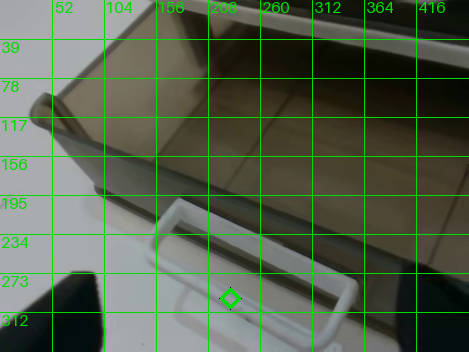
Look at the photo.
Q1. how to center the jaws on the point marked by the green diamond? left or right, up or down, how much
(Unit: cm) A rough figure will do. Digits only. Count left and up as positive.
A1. 1, -6

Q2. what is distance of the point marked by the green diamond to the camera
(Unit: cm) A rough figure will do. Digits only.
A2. 21

